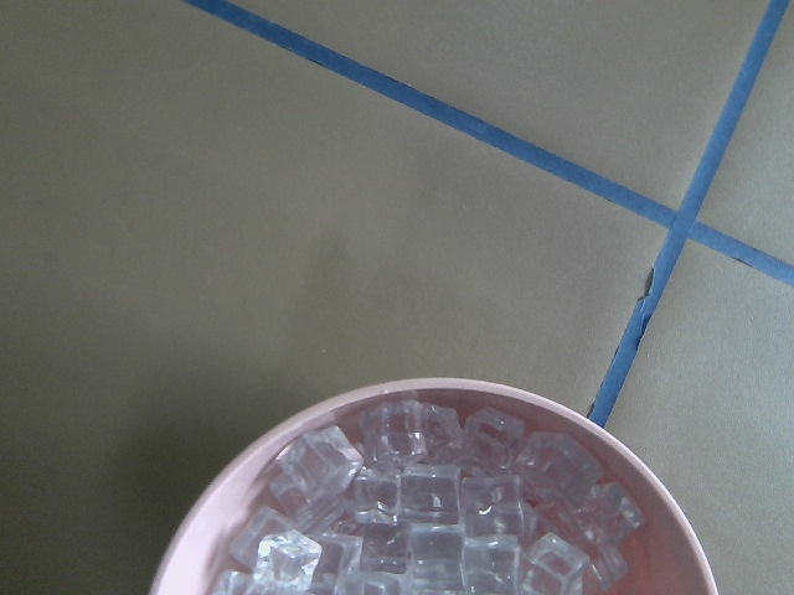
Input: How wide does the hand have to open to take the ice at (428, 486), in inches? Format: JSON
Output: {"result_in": 1}
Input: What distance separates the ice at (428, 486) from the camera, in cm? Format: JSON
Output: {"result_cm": 24}
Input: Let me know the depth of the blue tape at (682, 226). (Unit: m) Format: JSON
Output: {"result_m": 0.31}
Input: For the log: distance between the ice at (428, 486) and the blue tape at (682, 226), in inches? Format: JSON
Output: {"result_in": 8}
